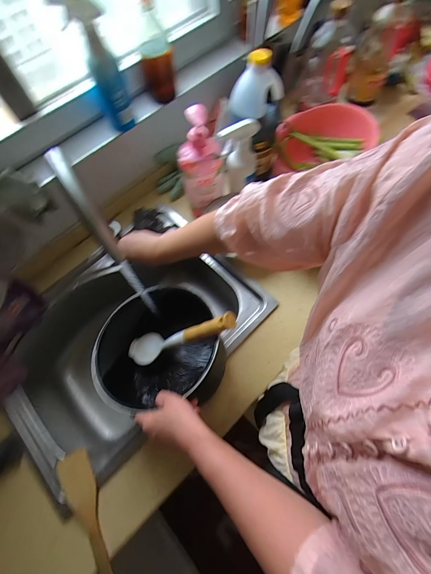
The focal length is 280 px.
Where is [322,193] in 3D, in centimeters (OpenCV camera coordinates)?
(10.5, -9.1, 27.1)

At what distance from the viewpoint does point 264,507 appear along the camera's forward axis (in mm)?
291

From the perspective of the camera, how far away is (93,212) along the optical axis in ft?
1.19

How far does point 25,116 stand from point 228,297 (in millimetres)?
609

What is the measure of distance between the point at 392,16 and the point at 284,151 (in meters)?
0.41

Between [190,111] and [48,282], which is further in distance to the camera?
[48,282]

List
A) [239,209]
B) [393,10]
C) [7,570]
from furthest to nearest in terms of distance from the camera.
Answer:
1. [393,10]
2. [7,570]
3. [239,209]

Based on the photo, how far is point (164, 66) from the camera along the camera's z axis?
0.56m

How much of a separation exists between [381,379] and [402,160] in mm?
166

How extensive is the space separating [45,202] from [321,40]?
71.7cm

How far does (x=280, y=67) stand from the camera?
2.423 feet

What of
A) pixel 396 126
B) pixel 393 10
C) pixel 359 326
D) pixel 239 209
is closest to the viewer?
pixel 359 326

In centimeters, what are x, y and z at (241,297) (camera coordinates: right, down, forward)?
(6.1, 2.4, 65.7)

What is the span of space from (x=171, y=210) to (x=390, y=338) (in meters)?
0.62

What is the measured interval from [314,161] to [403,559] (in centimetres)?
75.5

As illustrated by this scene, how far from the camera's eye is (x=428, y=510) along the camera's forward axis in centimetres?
15.9

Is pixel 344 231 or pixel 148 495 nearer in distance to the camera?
pixel 344 231

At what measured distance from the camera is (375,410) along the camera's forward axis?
19.1 centimetres

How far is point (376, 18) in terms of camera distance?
2.219 feet

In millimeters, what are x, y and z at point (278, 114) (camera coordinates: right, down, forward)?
(152, -418, 667)

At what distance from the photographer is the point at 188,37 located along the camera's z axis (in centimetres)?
59.4

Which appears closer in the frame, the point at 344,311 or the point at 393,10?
the point at 344,311

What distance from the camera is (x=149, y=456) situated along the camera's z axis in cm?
53.2
